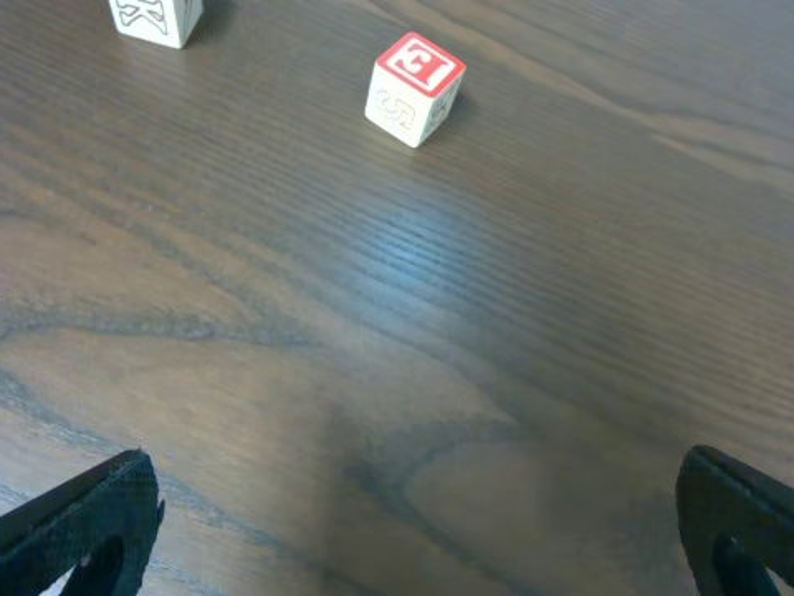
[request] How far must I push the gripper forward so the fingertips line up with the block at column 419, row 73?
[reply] 16.7 cm
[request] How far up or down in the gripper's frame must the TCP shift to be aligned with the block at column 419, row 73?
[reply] up by 6.3 cm
